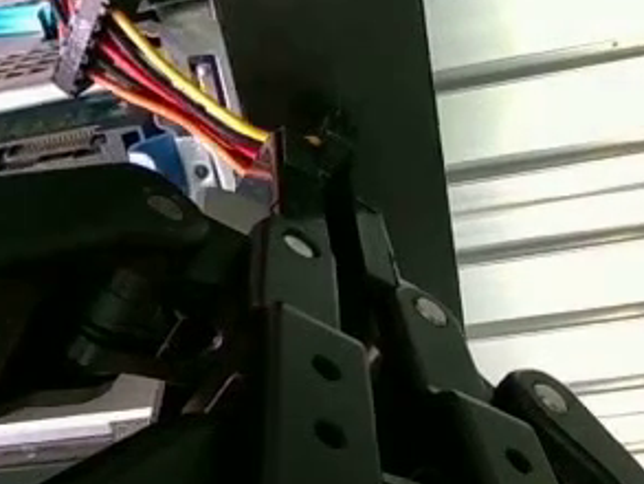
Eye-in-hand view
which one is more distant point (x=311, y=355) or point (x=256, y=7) point (x=256, y=7)
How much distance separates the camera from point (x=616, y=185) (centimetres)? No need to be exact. 36 cm
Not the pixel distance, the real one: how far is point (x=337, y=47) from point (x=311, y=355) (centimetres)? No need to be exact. 8 cm
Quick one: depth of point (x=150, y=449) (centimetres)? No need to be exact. 8 cm
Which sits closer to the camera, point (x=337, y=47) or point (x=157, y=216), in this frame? point (x=157, y=216)
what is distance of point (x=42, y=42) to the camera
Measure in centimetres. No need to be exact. 24 cm
